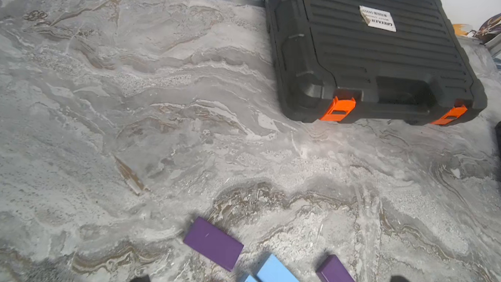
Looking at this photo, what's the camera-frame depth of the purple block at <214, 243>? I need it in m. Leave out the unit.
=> 0.268
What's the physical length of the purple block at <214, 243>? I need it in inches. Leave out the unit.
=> 2.4
